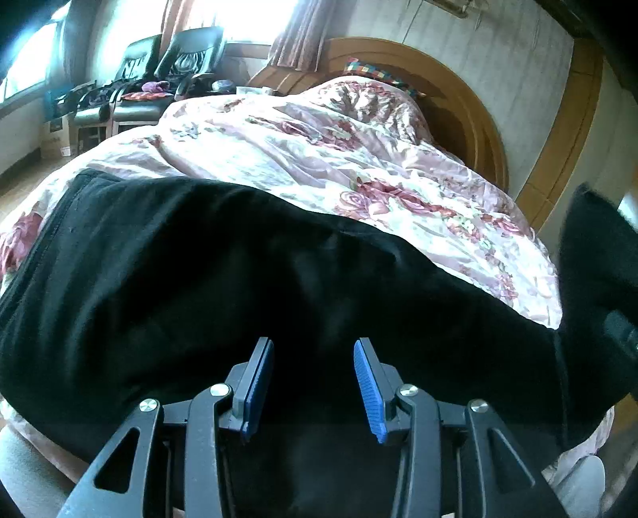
**Question:** How far is the black fabric pants at (x=199, y=278) from me, looking through this camera?
**Answer:** 12.5 cm

**Question:** Tell me the distance between the camera and pixel (x=474, y=134).
**Answer:** 131.2 cm

**Question:** Quick check: how far is the black fabric pants at (x=199, y=278) from pixel (x=351, y=293)?
**Answer:** 8.9 cm

**Question:** What's the 3D distance the bed at (x=470, y=130) to the quilt at (x=512, y=272)?
**Answer:** 164.9 cm

**Question:** How far do you reckon pixel (x=154, y=108) is from pixel (x=254, y=181)?
**Answer:** 144.8 cm

**Question:** Range to pixel (x=390, y=318)?
**Answer:** 14.6 cm

